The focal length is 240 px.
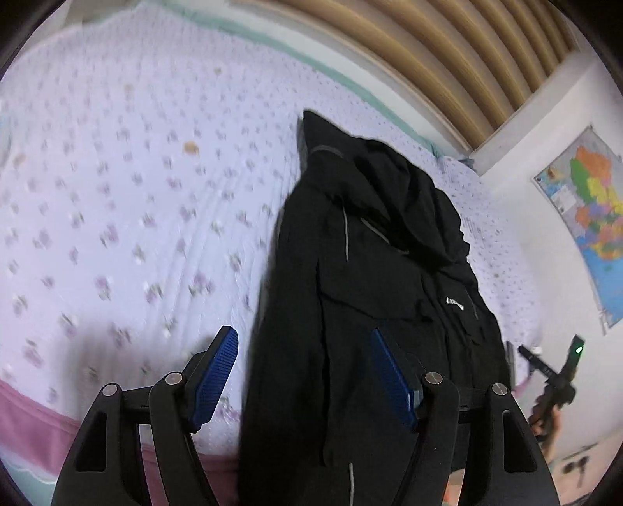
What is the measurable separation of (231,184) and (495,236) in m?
0.98

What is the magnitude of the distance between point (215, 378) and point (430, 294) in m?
0.30

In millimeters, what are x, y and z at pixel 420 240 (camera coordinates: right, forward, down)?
(159, 314, -36)

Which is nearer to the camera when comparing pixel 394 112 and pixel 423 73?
pixel 423 73

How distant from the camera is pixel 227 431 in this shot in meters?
0.12

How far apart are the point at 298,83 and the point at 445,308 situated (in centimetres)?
62.5

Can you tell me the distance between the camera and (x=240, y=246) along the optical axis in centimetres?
19.7

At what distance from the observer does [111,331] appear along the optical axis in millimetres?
106

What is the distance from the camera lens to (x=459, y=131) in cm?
91.3

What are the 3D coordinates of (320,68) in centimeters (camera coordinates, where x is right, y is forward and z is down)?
(4.6, 66.5, -72.5)

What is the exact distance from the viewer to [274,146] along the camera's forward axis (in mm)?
301

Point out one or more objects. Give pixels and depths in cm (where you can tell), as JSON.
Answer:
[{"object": "bed", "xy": [117, 195], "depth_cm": 14.6}, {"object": "wall map", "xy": [592, 218]}, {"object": "black jacket", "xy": [382, 280]}]

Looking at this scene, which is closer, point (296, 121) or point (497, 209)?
point (296, 121)

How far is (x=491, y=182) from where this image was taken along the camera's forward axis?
0.98 m

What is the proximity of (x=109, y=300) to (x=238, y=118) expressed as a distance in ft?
0.96

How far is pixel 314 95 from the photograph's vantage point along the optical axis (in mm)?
530

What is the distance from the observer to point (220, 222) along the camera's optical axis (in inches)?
7.77

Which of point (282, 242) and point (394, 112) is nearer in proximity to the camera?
point (282, 242)
